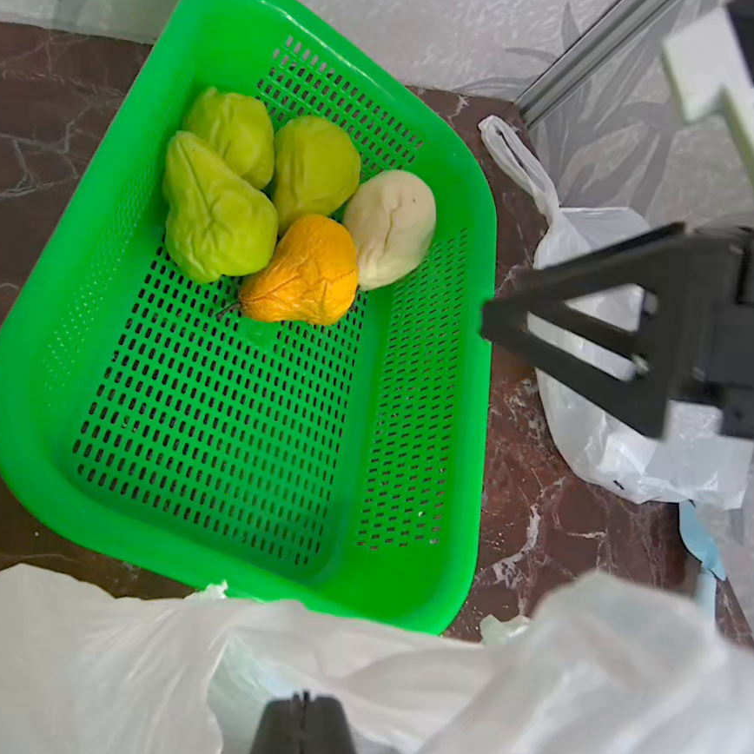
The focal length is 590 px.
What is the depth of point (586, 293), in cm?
22.3
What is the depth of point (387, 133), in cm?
46.7
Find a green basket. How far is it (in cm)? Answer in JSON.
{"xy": [258, 457], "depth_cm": 39.0}
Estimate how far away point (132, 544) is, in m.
0.241
